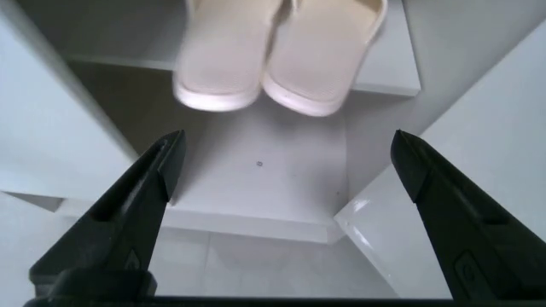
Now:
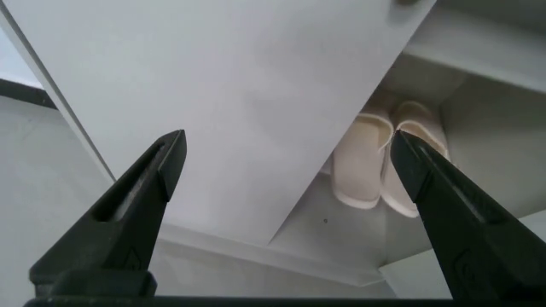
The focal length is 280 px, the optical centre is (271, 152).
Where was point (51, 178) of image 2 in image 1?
out of view
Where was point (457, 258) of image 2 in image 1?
on the gripper
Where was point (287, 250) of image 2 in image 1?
[205, 208]
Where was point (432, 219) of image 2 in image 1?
on the gripper
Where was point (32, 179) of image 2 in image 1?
out of view
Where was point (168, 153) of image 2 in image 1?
on the gripper
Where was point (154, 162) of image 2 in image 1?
on the gripper
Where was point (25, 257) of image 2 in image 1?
out of view
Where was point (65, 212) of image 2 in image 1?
out of view
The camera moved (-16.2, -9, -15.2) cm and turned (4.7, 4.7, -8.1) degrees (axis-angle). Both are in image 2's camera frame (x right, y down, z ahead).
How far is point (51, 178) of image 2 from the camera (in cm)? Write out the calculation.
Match in image 1: out of view, so can't triangulate
Depth ≈ 66.1 cm
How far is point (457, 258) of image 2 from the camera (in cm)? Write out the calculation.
Match in image 1: it moves with the camera, so can't triangulate
Depth ≈ 8.4 cm
